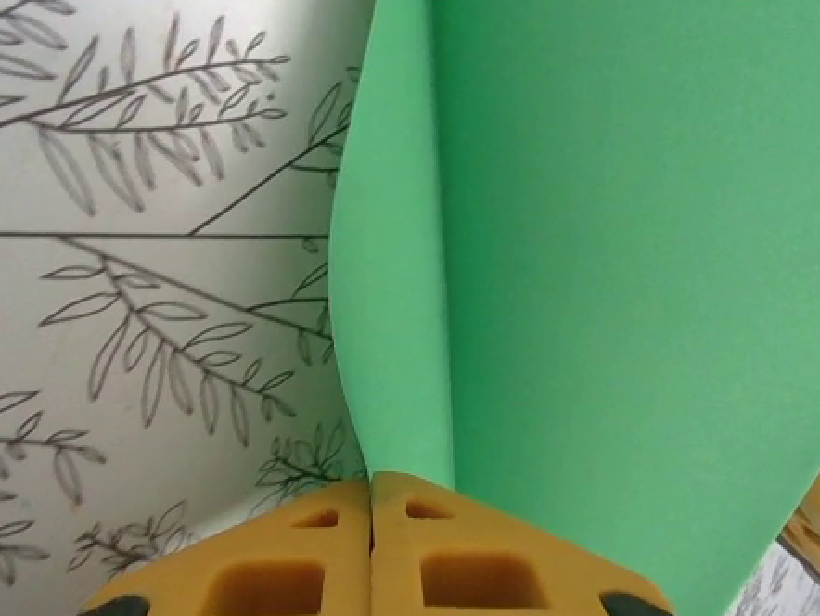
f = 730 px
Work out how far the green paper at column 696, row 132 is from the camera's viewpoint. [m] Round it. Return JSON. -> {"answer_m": 0.10}
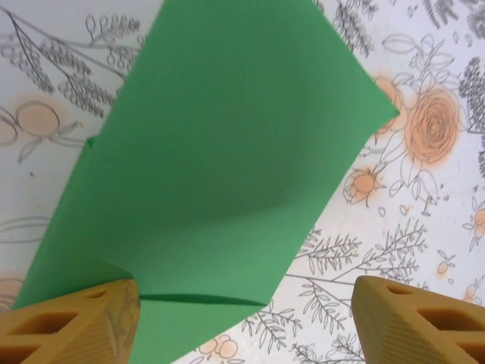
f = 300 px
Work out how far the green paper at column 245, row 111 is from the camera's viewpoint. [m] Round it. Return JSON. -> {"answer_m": 0.10}
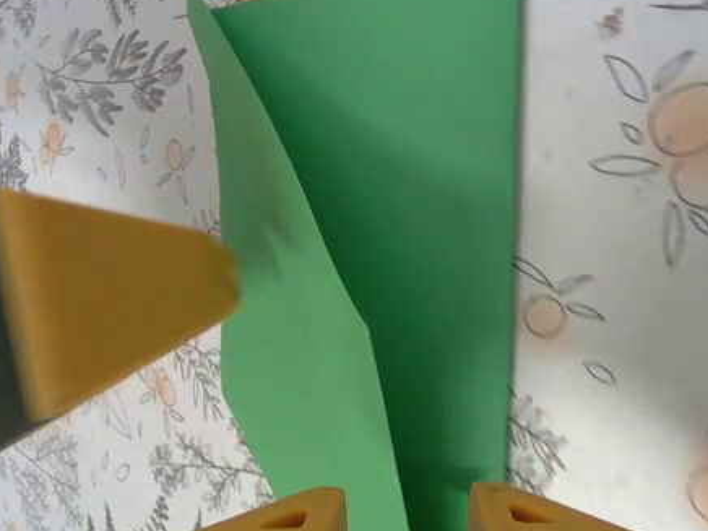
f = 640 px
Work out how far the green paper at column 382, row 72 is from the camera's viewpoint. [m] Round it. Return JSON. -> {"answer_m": 0.14}
